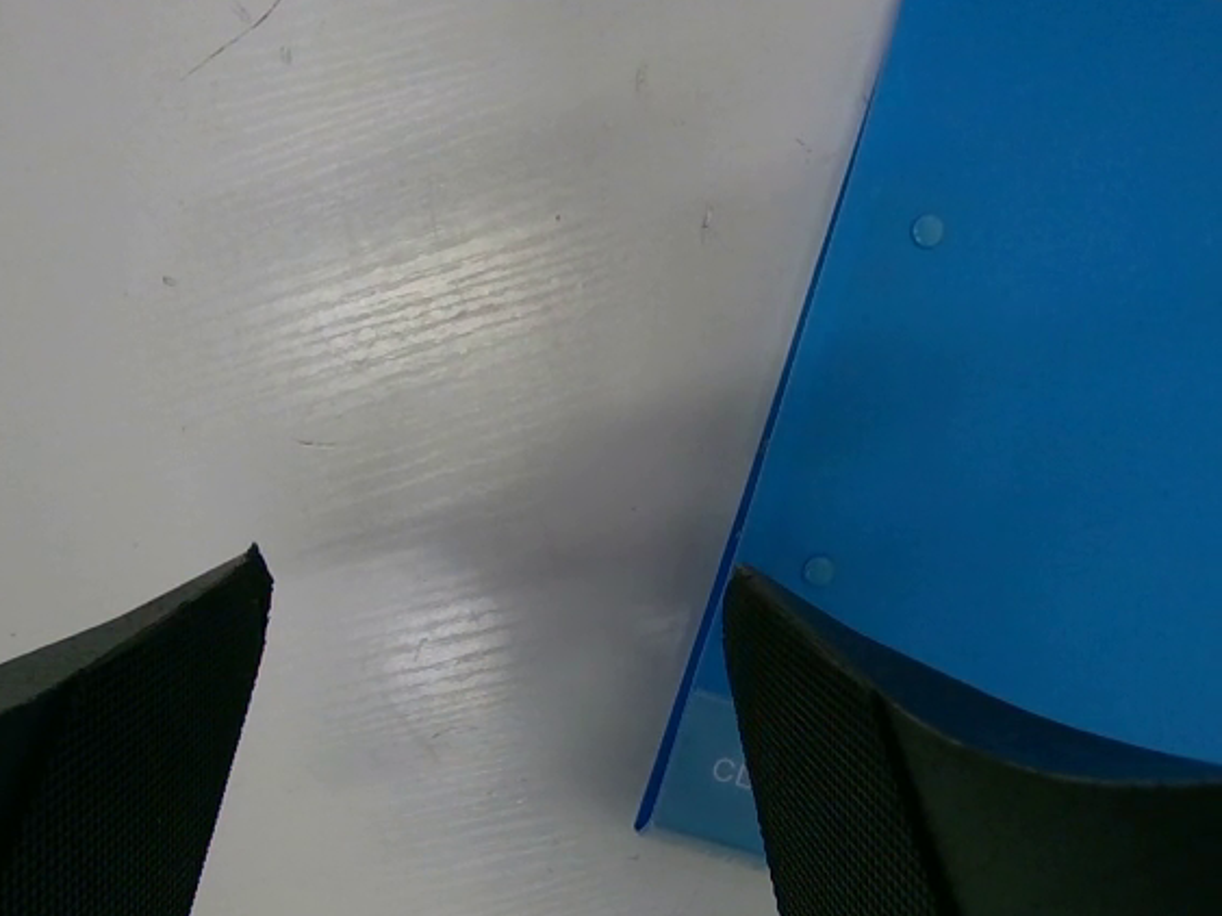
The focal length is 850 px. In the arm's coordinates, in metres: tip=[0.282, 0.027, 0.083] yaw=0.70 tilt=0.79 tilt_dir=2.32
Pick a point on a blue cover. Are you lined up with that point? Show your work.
Blue cover: pixel (988, 480)
Going straight down, the gripper lands at: (519, 516)
Gap right in the image ≈ 0.119 m
Gap up in the image ≈ 0.012 m
Image right, in the arm's axes = (cos(yaw), sin(yaw)) = (cos(0.70), sin(0.70)) = (0.765, 0.644)
Image up, in the arm's axes = (-sin(yaw), cos(yaw)) = (-0.644, 0.765)
Move = gap right · image right + gap up · image up = 0.119 · (0.765, 0.644) + 0.012 · (-0.644, 0.765) = (0.083, 0.086) m
Goal = tip + move = (0.282, 0.027) + (0.083, 0.086) = (0.365, 0.113) m
Distance to move = √(0.083² + 0.086²) = 0.120 m
Lined up (within 0.02 m)? 0.120 ≥ 0.02, so no
